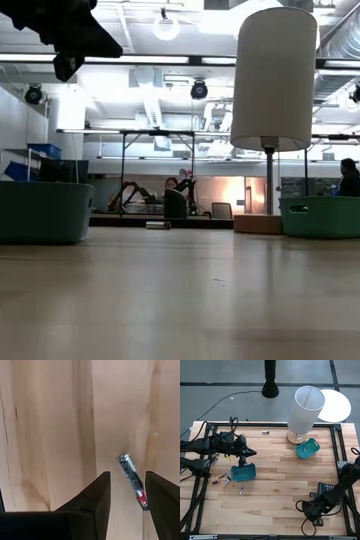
Of the lone battery at 132,480 and point 61,485, the one nearer the lens is the lone battery at 132,480.
Comparing how far point 28,468 and point 179,521 are from the camera, the nearer is point 179,521.
From the camera's viewpoint, the farther of point 35,447 and point 177,370 is point 35,447.
The camera's distance to point 128,379 comes out to 0.099 m.
